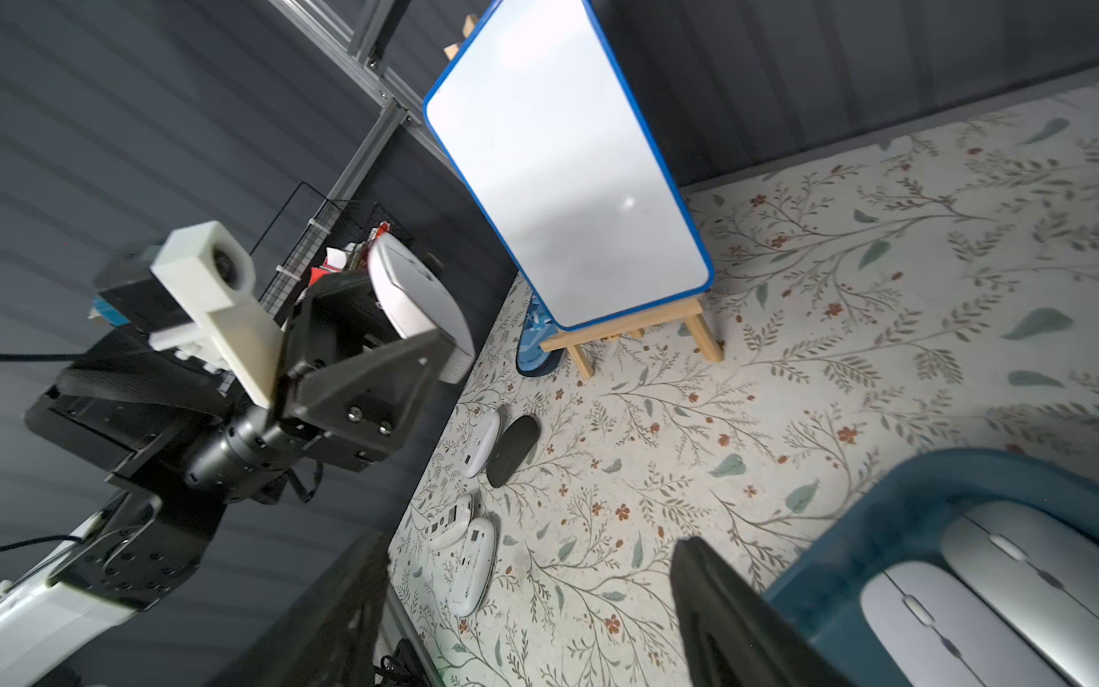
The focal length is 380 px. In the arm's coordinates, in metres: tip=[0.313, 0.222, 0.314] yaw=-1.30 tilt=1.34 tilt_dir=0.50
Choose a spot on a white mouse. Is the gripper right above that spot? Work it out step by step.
White mouse: pixel (948, 642)
Going straight down, the gripper lands at: (852, 678)
Offset right in the picture ≈ 0.059 m
Offset up in the picture ≈ 0.010 m
Picture right, in the arm's axes = (cos(yaw), sin(yaw)) = (cos(-1.30), sin(-1.30)) = (0.267, -0.964)
Picture up, in the arm's axes = (-sin(yaw), cos(yaw)) = (0.964, 0.267)
Move = offset right × picture right + offset up × picture up = 0.059 × (0.267, -0.964) + 0.010 × (0.964, 0.267) = (0.025, -0.054) m
Target = tip + move = (0.313, 0.222) + (0.025, -0.054) = (0.338, 0.168) m
Length of the move = √(0.025² + (-0.054)²) = 0.060 m
Lined up (within 0.02 m)? 0.060 ≥ 0.02, so no
